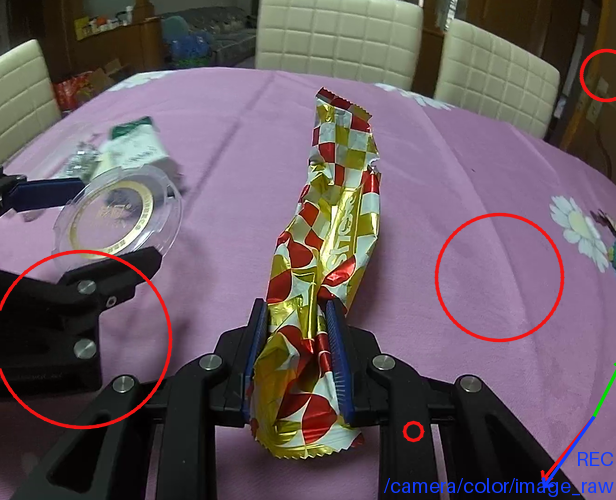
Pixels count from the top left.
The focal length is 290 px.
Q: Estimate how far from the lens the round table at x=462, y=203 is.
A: about 9.8 inches
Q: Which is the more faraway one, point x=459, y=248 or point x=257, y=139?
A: point x=257, y=139
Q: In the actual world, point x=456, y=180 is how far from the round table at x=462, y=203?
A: about 1.6 inches
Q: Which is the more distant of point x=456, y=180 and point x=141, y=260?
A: point x=456, y=180
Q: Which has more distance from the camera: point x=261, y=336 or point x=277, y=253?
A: point x=277, y=253
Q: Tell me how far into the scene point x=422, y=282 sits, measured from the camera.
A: about 7.2 inches
